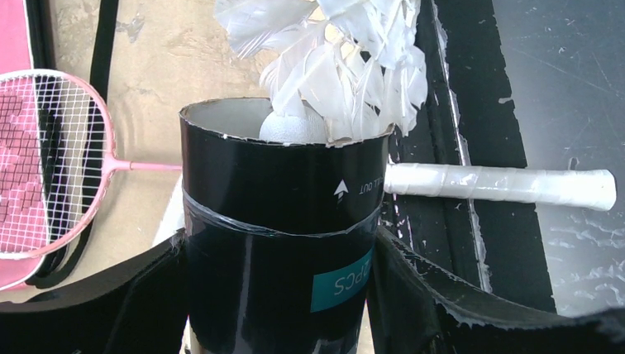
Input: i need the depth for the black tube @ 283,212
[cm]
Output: Roughly 9.1 cm
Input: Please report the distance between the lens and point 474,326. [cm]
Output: Roughly 6.4 cm
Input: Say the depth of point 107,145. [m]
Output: Roughly 0.344 m
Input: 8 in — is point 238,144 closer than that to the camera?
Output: Yep
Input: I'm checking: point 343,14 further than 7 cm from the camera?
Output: Yep
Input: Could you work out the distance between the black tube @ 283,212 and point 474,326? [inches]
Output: Roughly 1.9 in
